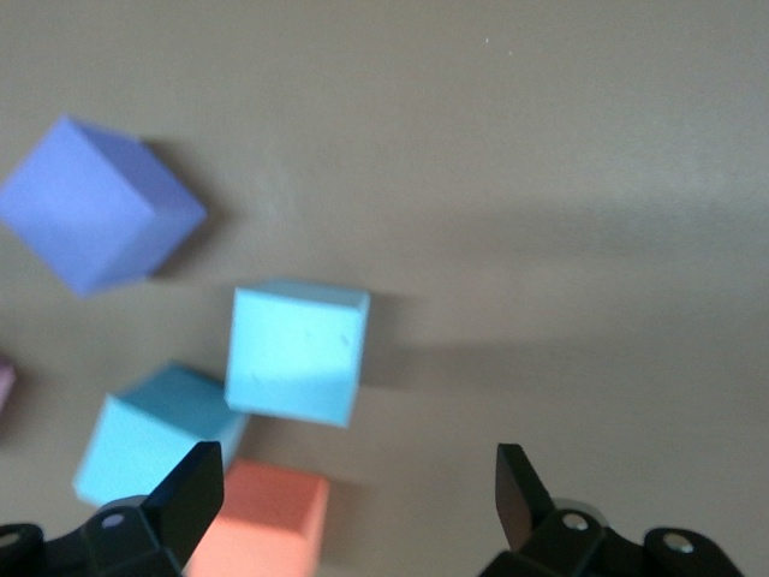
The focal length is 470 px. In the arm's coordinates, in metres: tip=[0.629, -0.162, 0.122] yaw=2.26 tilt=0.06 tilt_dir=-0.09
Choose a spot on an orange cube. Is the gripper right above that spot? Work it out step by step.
Orange cube: at (266, 534)
Spot straight below the gripper: (379, 368)
Offset right in the picture ≈ -0.059 m
Offset up in the picture ≈ -0.075 m
Picture right, in the arm's axes = (cos(yaw), sin(yaw)) = (cos(2.26), sin(2.26)) = (-0.636, 0.772)
Picture up, in the arm's axes = (-sin(yaw), cos(yaw)) = (-0.772, -0.636)
Move = offset right * picture right + offset up * picture up = -0.059 * (-0.636, 0.772) + (-0.075) * (-0.772, -0.636) = (0.095, 0.002) m
Target = tip + move = (0.629, -0.162) + (0.095, 0.002) = (0.724, -0.160) m
Length of the move = sqrt(0.095^2 + 0.002^2) = 0.095 m
Lined up (within 0.02 m)? 0.095 >= 0.02, so no
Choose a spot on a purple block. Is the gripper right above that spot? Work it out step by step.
Purple block: at (91, 201)
Spot straight below the gripper: (379, 368)
Offset right in the picture ≈ -0.133 m
Offset up in the picture ≈ 0.101 m
Picture right, in the arm's axes = (cos(yaw), sin(yaw)) = (cos(2.26), sin(2.26)) = (-0.636, 0.772)
Picture up, in the arm's axes = (-sin(yaw), cos(yaw)) = (-0.772, -0.636)
Move = offset right * picture right + offset up * picture up = -0.133 * (-0.636, 0.772) + 0.101 * (-0.772, -0.636) = (0.007, -0.167) m
Target = tip + move = (0.629, -0.162) + (0.007, -0.167) = (0.636, -0.329) m
Length of the move = sqrt(0.007^2 + (-0.167)^2) = 0.167 m
Lined up (within 0.02 m)? 0.167 >= 0.02, so no
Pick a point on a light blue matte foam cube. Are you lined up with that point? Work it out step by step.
Light blue matte foam cube: at (297, 339)
Spot straight below the gripper: (379, 368)
Offset right in the picture ≈ -0.036 m
Offset up in the picture ≈ 0.031 m
Picture right, in the arm's axes = (cos(yaw), sin(yaw)) = (cos(2.26), sin(2.26)) = (-0.636, 0.772)
Picture up, in the arm's axes = (-sin(yaw), cos(yaw)) = (-0.772, -0.636)
Move = offset right * picture right + offset up * picture up = -0.036 * (-0.636, 0.772) + 0.031 * (-0.772, -0.636) = (-0.001, -0.048) m
Target = tip + move = (0.629, -0.162) + (-0.001, -0.048) = (0.628, -0.210) m
Length of the move = sqrt((-0.001)^2 + (-0.048)^2) = 0.048 m
Lined up (within 0.02 m)? 0.048 >= 0.02, so no
